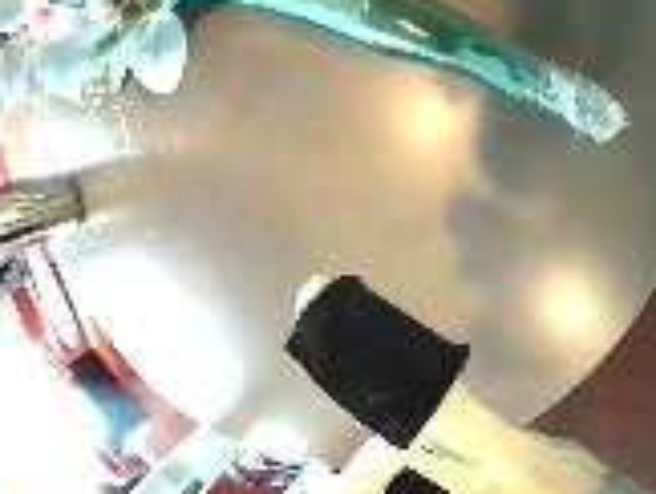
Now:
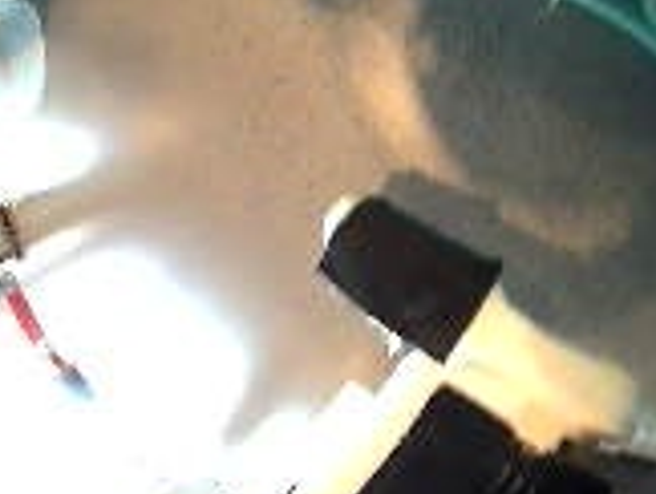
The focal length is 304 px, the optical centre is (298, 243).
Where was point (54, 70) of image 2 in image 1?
[194, 63]
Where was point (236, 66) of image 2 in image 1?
[330, 78]
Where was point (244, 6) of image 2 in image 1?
[336, 54]
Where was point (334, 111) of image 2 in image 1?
[370, 98]
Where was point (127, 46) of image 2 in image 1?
[266, 60]
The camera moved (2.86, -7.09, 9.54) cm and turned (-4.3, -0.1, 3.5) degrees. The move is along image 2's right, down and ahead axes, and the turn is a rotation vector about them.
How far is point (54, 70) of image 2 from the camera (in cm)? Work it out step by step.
In image 1: (194, 63)
Lens distortion: too large to triangulate
Depth ≈ 11.3 cm
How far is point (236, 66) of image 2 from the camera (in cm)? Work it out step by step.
In image 1: (330, 78)
Lens distortion: too large to triangulate
Depth ≈ 7.0 cm
